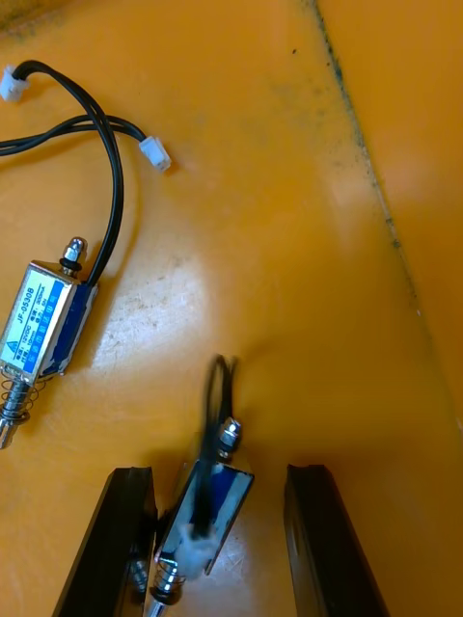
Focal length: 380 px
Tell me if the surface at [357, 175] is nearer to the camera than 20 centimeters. yes
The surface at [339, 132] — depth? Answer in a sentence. In camera coordinates, the surface at [339, 132] has a depth of 10.3 centimeters.
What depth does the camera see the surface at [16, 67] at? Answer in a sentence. Looking through the camera, the surface at [16, 67] is about 9.9 centimeters away.
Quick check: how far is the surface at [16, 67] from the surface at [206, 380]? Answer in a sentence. As the crow flies, the surface at [16, 67] to the surface at [206, 380] is 9.9 centimeters.
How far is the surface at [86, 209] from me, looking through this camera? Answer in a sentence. The distance from the camera to the surface at [86, 209] comes out to 10.9 centimeters.
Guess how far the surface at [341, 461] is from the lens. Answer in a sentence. The distance between the lens and the surface at [341, 461] is 10.7 centimeters.
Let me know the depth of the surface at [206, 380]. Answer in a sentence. The range from the camera to the surface at [206, 380] is 10.8 centimeters.
